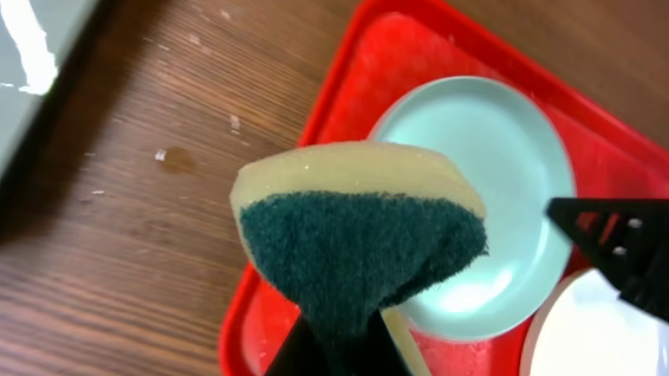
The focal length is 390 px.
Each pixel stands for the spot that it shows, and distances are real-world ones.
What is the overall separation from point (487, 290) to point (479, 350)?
0.046m

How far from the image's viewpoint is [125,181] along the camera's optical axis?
0.731 feet

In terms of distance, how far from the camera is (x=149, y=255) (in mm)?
225

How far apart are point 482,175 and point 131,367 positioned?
0.264 meters

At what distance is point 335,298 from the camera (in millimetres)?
74

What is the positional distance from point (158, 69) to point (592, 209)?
305 mm

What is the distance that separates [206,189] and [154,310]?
76 mm

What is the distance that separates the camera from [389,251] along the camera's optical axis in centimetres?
7.2

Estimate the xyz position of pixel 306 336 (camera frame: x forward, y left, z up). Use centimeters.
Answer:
(7.4, 0.5, -2.9)

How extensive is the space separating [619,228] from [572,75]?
0.148 meters

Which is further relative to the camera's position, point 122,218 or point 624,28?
point 624,28

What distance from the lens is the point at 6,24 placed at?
0.675 ft

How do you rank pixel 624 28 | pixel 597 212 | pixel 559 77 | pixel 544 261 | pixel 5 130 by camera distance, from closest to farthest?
1. pixel 5 130
2. pixel 597 212
3. pixel 544 261
4. pixel 559 77
5. pixel 624 28

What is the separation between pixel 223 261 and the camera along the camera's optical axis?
0.237 metres

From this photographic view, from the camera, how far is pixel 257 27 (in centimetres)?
24.9

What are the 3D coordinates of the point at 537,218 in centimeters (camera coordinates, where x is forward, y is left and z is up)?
(30.4, -16.3, -2.4)

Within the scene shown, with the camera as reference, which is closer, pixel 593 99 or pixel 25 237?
pixel 25 237

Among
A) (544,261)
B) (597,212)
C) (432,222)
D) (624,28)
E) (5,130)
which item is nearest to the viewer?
(432,222)

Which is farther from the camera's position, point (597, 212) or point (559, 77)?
point (559, 77)

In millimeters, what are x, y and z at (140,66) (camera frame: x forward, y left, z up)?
(228, 115, 72)

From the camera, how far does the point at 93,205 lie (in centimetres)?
21.8

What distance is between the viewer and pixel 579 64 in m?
0.333
